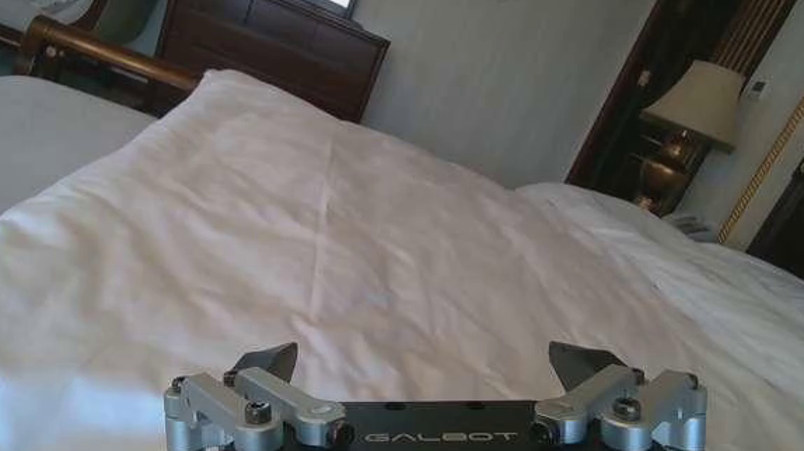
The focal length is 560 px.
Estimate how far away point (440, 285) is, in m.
0.721
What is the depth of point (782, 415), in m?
0.786
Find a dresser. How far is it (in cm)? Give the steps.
Position in the image: (226, 20)
Edges: (167, 7), (376, 75)
Span in pixels = sqrt((376 - 167)^2 + (75 - 7)^2) = 220 px
Physical span ≈ 113.2 cm
Distance = focal length * physical span / span in pixels = 560 * 113.2 / 220 = 288.1 cm
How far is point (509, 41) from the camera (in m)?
3.563
